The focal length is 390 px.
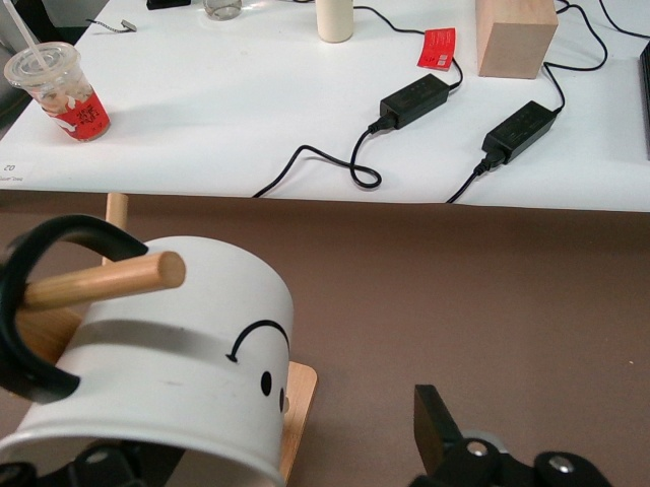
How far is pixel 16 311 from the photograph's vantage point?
0.384ft

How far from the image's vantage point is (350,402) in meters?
0.394

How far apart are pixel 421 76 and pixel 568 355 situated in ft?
1.649

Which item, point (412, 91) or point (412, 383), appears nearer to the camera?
point (412, 383)

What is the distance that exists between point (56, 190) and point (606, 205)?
2.576 ft

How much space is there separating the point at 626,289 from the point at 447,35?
0.548 m

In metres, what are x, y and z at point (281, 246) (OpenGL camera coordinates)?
(-0.059, 0.002, -0.499)

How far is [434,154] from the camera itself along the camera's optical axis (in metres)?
0.583

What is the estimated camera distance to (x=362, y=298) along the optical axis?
1.490 ft

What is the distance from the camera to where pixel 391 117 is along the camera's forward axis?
23.81 inches

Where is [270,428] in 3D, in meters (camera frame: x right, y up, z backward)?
(-0.021, -0.066, -0.144)

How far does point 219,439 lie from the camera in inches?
4.89

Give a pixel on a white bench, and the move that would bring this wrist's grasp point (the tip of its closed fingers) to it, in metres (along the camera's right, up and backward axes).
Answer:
[254, 123], offset (-0.110, 0.265, -0.475)

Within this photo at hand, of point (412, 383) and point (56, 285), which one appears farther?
point (412, 383)

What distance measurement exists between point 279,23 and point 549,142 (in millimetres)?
567

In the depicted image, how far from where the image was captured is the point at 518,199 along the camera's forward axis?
1.752 ft

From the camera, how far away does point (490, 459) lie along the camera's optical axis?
3.94 inches
